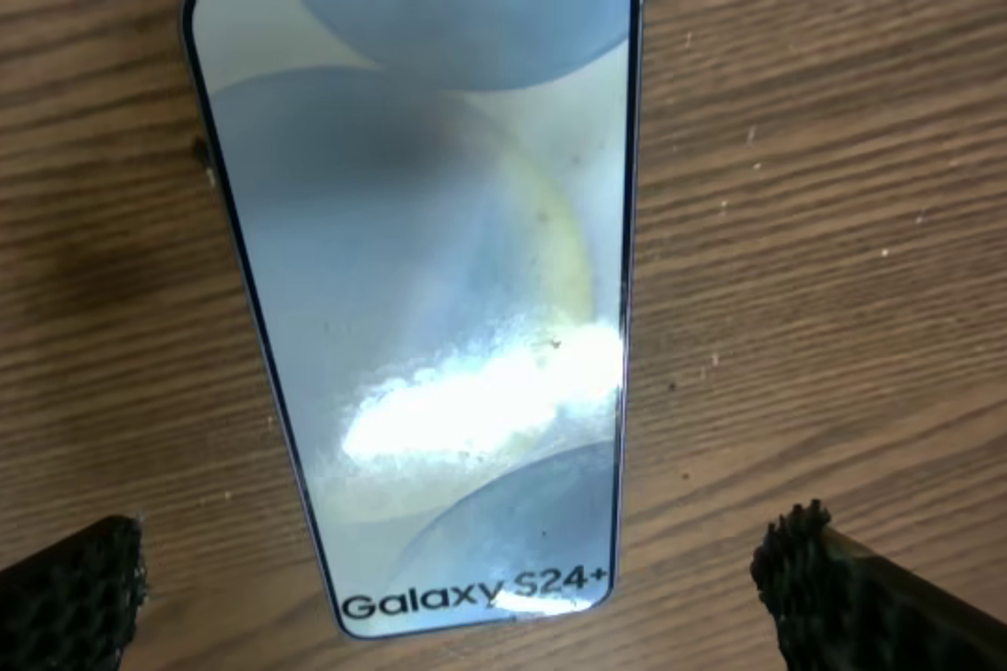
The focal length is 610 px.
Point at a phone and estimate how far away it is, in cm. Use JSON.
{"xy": [420, 120], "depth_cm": 10.4}
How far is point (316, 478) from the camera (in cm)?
13.7
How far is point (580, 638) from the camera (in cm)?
18.3
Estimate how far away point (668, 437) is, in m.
0.15
